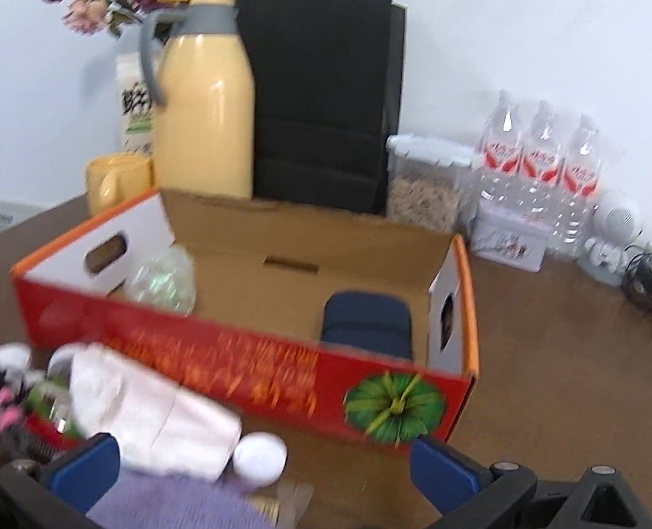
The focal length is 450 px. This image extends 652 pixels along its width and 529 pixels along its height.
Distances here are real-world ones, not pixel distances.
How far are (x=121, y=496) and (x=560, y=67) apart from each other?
2.389ft

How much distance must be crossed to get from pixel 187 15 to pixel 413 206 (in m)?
0.386

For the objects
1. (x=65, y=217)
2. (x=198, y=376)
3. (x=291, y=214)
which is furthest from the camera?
(x=65, y=217)

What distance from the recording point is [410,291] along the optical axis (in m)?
0.455

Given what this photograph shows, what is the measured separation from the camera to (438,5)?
0.592 metres

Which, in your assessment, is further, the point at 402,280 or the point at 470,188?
the point at 470,188

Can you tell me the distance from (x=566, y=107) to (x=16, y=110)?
1.252m

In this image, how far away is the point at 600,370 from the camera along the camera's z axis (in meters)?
0.374

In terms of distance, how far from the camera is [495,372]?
35.2 centimetres

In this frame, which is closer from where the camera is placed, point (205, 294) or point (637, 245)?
point (205, 294)

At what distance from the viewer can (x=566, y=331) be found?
1.424 feet

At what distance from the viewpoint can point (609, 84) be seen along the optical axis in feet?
1.774

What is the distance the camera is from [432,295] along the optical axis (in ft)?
1.441

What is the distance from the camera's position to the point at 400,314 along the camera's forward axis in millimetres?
359

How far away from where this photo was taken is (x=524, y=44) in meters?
0.569

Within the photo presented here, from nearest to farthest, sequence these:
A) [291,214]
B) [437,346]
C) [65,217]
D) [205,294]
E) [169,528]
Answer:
[169,528]
[437,346]
[205,294]
[291,214]
[65,217]

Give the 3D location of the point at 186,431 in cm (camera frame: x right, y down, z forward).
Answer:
(-7.7, 9.3, 22.9)

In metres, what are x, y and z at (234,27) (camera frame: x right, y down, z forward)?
(-0.109, -0.318, 0.523)

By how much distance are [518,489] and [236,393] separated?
218 millimetres

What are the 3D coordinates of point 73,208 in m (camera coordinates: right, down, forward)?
(-0.381, -0.098, 0.604)

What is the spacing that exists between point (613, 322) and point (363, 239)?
0.335 metres

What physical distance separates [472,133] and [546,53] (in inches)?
7.21

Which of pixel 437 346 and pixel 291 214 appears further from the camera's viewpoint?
pixel 291 214
